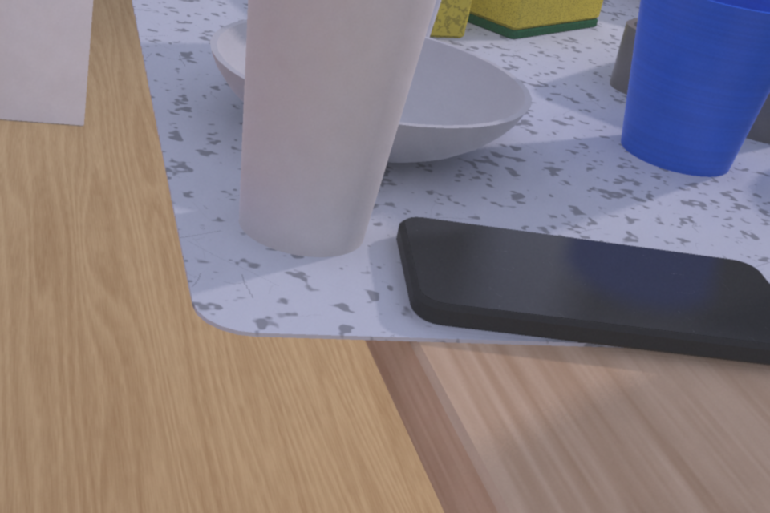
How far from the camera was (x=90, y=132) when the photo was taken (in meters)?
2.543

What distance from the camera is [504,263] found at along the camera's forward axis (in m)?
0.406

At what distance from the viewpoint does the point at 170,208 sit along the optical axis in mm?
2274

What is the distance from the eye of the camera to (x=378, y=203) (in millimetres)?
454

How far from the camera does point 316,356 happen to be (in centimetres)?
187.6

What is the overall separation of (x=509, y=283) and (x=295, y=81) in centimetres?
10.0

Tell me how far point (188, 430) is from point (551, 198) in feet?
4.012

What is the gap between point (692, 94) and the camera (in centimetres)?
53.4

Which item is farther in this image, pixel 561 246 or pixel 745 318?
pixel 561 246

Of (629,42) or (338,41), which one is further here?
(629,42)

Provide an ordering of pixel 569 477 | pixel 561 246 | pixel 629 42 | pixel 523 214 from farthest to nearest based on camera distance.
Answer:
pixel 629 42 > pixel 523 214 > pixel 561 246 > pixel 569 477

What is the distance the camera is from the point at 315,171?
382 millimetres

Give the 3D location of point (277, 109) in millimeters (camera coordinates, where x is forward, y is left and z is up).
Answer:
(375, 36, 48)

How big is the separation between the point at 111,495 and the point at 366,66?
122.2cm

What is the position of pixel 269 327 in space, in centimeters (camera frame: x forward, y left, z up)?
(35.2, 3.6, -2.2)

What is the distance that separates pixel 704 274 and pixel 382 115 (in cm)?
14.2

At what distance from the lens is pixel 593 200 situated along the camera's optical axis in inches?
19.71

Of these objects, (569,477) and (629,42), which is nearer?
(569,477)

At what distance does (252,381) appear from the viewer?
1775 mm

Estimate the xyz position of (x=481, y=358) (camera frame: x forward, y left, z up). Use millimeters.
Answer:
(362, -31, -32)

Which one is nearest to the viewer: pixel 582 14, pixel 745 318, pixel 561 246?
pixel 745 318

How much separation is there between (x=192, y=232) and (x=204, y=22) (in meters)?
0.266

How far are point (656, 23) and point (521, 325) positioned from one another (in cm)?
22.3
